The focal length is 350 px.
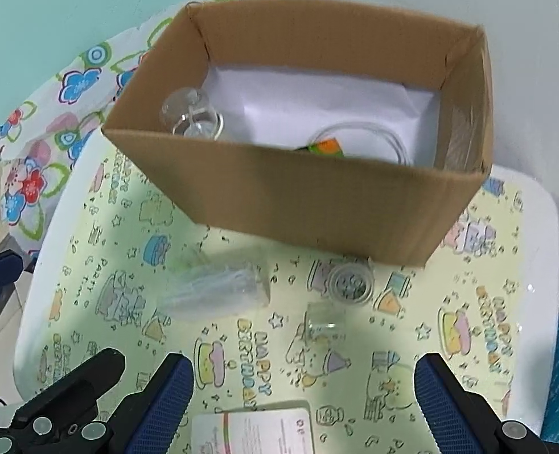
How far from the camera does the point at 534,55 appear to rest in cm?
23.2

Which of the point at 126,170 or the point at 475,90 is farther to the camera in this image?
the point at 126,170

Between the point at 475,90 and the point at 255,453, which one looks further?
the point at 255,453

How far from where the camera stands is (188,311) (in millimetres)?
322

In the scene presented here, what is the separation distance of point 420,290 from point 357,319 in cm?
6.3

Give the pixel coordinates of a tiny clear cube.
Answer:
[324,320]

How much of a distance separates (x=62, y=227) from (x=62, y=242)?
21 mm

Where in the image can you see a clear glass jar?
(193,116)

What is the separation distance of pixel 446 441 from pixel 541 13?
12.98 inches

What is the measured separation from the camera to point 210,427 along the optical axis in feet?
0.91

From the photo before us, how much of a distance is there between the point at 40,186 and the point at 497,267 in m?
0.60

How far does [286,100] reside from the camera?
36.9cm

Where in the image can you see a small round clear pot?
(350, 281)

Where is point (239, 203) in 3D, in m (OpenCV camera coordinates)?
(-0.030, -0.018, 0.264)

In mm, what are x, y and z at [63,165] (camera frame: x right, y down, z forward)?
(-324, -99, 449)

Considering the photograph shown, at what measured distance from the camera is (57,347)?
0.33 meters

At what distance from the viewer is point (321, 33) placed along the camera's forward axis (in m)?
0.25

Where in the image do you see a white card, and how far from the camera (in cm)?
[257, 444], 26.3 cm

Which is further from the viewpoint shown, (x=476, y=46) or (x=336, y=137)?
(x=336, y=137)

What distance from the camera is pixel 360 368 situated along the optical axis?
0.908 ft

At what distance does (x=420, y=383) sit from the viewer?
0.10m
